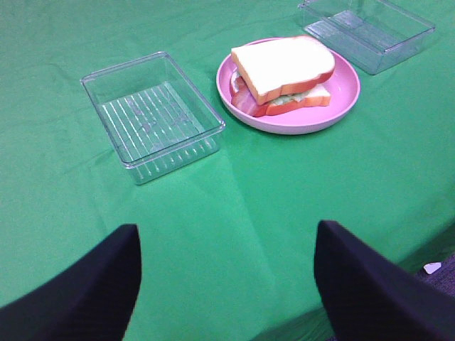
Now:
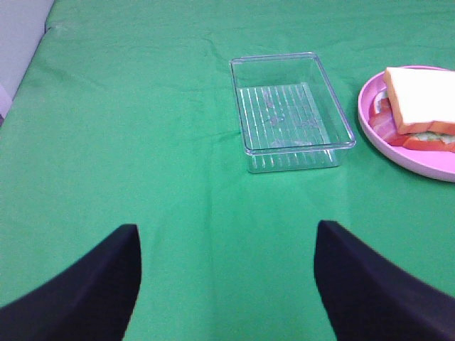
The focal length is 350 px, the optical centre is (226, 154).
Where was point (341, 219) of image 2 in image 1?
[235, 197]
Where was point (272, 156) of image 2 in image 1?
[155, 161]
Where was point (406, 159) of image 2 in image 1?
[271, 125]
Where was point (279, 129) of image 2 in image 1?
[154, 133]
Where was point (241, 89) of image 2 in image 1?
[103, 105]
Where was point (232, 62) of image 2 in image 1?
[84, 81]
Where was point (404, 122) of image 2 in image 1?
[259, 94]
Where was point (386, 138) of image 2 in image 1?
[250, 112]
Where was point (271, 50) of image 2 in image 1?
[123, 58]
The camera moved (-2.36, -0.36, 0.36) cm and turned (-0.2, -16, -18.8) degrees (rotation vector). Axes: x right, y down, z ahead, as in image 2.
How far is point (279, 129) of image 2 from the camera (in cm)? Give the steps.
Same point in image 1: (154, 133)
Lens distortion: small
Corrected for the turn = (154, 133) rotated by (0.2, 16, 18.8) degrees = (262, 126)
Disparity in x = 262 − 279 = -17 px
Pixels from centre = 262 − 226 = 36 px
Depth = (focal length × move right − pixels from centre × move ahead) ÷ disparity = (350 × (-2.36) − 36 × 0.36) ÷ (-17) = (-826 − 12.96) ÷ (-17) = -838.96 ÷ (-17) = 49.4 cm
